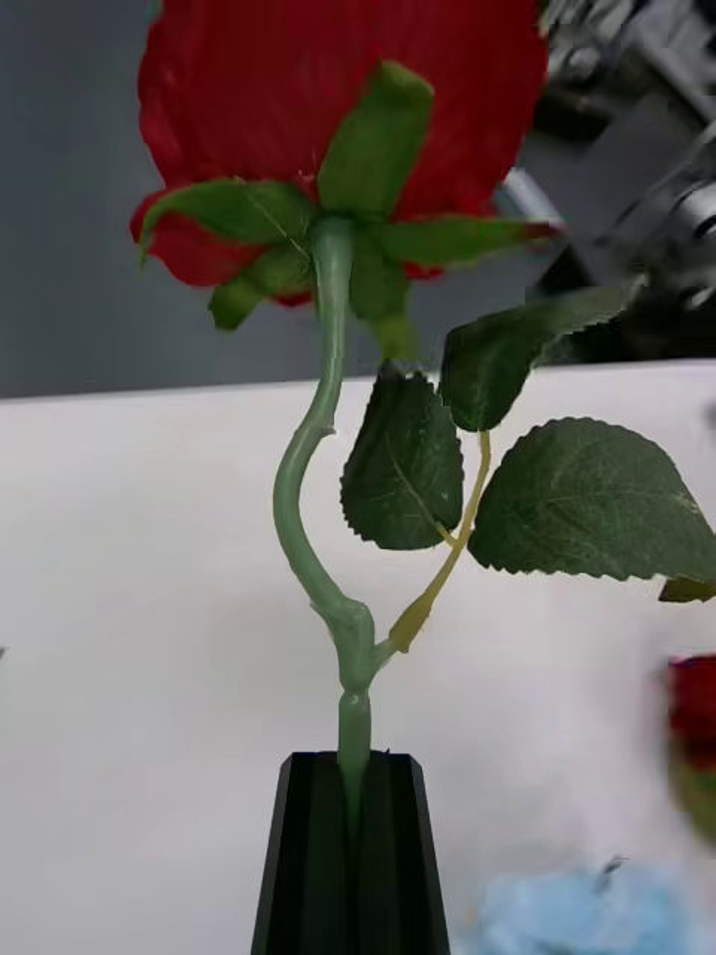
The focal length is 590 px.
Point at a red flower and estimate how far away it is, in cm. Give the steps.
Location: (692, 714)
Edges: (692, 658), (692, 766)
Size in the image = 766 − 658 = 108 px
True size ≈ 6.6 cm
Depth = focal length × true size / size in the image = 590 × 6.6 / 108 = 36.1 cm
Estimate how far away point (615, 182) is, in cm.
340.5
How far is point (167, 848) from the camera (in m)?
0.241
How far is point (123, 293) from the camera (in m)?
1.475
